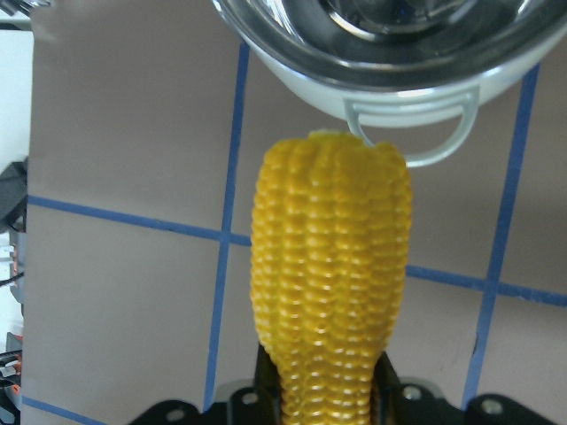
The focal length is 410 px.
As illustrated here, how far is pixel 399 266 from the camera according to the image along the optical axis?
0.118 meters

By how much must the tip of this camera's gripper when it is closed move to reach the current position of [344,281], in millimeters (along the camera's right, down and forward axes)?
(4, -39, -47)

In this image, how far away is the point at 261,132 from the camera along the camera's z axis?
0.374m

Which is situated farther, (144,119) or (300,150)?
(144,119)

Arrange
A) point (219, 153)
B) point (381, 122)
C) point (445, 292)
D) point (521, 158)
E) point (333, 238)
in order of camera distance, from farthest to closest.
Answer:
point (219, 153) → point (445, 292) → point (521, 158) → point (381, 122) → point (333, 238)

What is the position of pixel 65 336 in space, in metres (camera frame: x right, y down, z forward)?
(-0.248, 0.140, 0.457)

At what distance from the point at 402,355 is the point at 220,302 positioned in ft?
0.579

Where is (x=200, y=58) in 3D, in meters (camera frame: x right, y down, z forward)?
(-0.081, -0.143, 0.382)

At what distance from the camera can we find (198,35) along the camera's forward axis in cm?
38.0

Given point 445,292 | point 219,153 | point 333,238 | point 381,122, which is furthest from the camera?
point 219,153

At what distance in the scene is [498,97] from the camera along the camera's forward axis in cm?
32.1

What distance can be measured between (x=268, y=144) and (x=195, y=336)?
0.205 meters

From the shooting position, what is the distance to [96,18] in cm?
40.5

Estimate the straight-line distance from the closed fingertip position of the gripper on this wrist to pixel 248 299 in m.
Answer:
0.240

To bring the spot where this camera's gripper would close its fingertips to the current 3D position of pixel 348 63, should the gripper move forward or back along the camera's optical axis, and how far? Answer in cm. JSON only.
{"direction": "forward", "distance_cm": 6.4}

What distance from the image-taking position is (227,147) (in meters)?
0.384

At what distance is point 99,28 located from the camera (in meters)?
0.405

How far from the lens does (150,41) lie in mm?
393

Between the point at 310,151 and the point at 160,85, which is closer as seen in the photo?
the point at 310,151

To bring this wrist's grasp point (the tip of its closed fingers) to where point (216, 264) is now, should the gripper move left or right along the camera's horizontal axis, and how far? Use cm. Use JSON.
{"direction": "left", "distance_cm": 8.1}

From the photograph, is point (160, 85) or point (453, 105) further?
point (160, 85)

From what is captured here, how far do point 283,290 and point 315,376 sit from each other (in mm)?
26

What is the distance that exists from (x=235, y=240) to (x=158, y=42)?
8.00 inches

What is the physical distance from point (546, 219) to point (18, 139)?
58.9cm

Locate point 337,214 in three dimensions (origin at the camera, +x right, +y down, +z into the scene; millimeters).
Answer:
(14, 1, 112)

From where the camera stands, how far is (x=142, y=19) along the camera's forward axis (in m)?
0.393

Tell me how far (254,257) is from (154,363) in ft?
1.182
